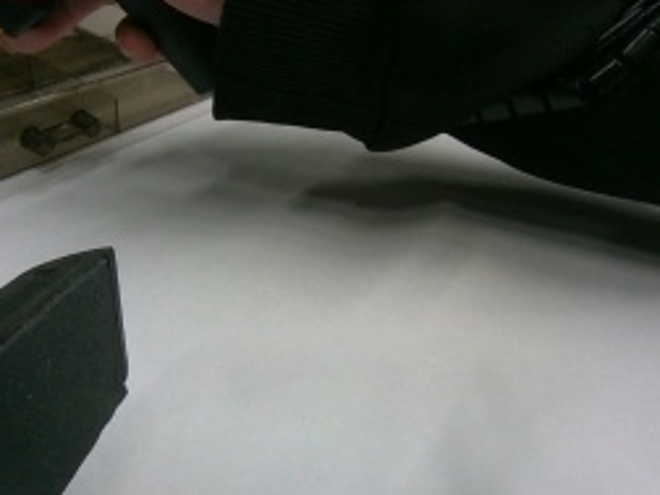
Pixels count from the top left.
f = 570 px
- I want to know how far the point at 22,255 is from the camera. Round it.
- Its depth is about 21 centimetres.
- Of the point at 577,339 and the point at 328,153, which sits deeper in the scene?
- Probably the point at 328,153.
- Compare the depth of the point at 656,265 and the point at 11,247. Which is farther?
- the point at 656,265
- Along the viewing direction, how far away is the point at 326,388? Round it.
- That's 18 centimetres.
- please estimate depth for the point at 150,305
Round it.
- The point at 150,305 sits about 20 centimetres away.
